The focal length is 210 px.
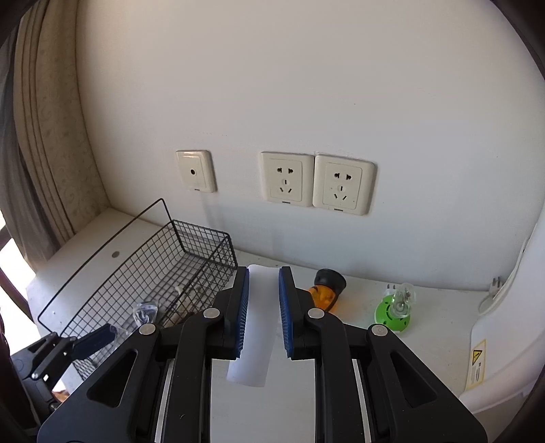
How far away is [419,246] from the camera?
0.916 ft

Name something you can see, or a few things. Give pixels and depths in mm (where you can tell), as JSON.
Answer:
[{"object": "large white appliance", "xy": [504, 341]}, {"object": "bent white foam tube", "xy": [257, 327], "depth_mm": 112}, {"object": "curtain", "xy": [41, 136]}]

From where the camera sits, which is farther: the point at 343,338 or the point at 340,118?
the point at 340,118

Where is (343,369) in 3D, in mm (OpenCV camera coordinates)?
(24, 45, 49)

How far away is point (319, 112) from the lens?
241mm

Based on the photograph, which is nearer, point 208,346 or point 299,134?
point 208,346

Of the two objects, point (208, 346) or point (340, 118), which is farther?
point (340, 118)

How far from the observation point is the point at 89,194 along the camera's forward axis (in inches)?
22.18

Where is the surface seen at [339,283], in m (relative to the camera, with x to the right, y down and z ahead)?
(0.120, 0.097, 0.304)

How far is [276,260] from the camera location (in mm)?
435

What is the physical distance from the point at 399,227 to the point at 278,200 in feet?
0.664

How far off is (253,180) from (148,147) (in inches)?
10.54

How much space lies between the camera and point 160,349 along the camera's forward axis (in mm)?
61

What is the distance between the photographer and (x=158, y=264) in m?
0.426

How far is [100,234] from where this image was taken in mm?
530

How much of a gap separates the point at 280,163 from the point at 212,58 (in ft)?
0.659

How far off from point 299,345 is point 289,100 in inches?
10.82

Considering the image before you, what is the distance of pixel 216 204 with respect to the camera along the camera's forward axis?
41.6cm
